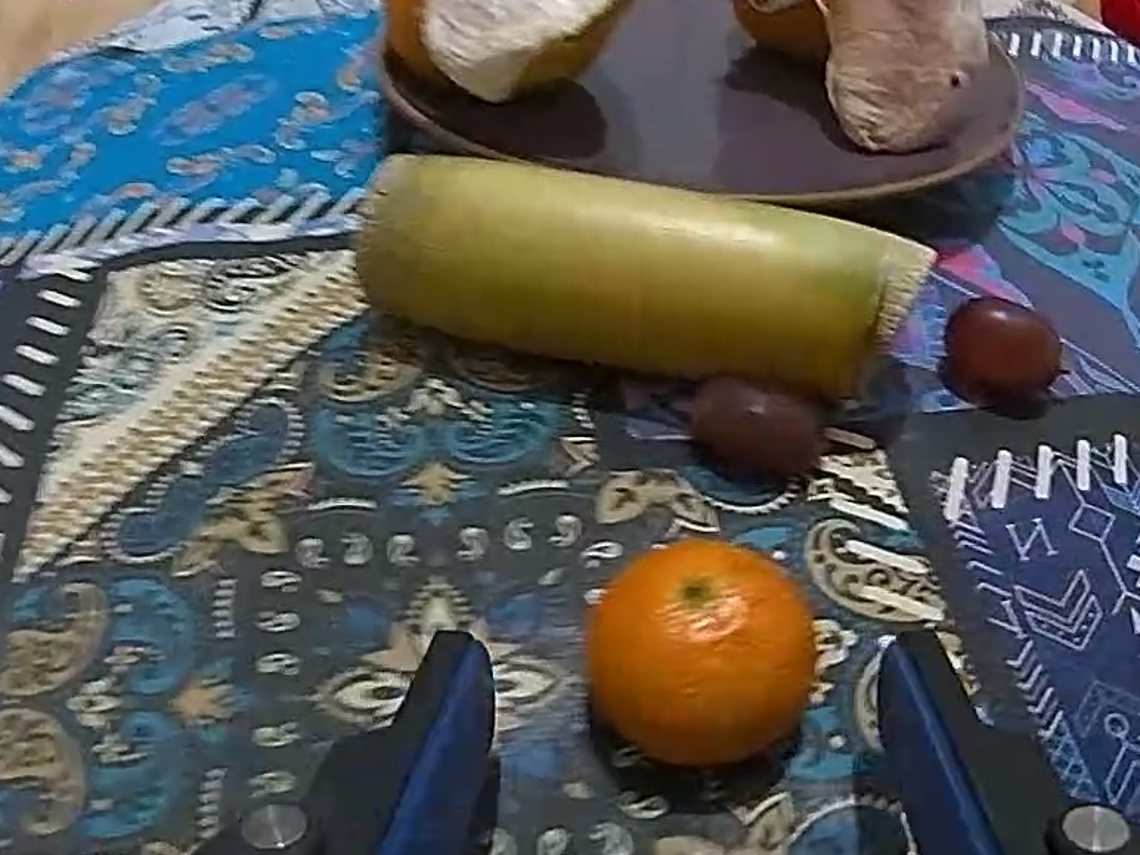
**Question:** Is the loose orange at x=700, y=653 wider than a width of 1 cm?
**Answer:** Yes.

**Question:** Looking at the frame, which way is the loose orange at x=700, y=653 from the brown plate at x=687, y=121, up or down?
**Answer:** Down.

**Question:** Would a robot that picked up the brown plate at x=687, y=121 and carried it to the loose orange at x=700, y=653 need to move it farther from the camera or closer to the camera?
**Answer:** Closer.

